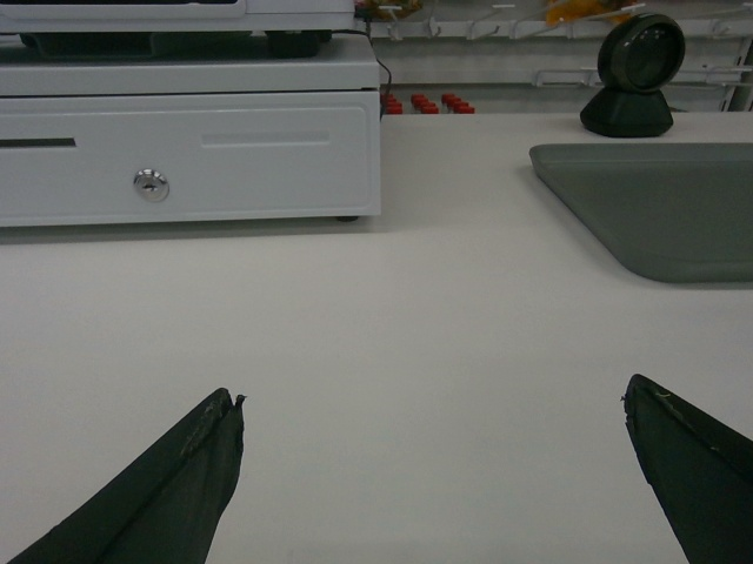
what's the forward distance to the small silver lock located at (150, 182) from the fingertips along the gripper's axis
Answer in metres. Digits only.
0.208
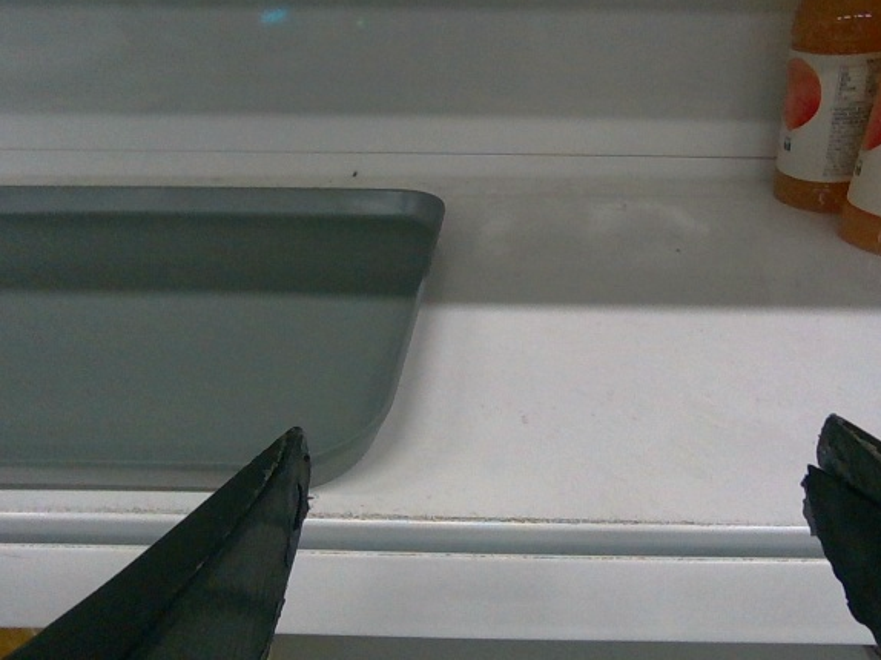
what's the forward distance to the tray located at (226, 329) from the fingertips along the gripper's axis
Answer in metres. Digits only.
0.165
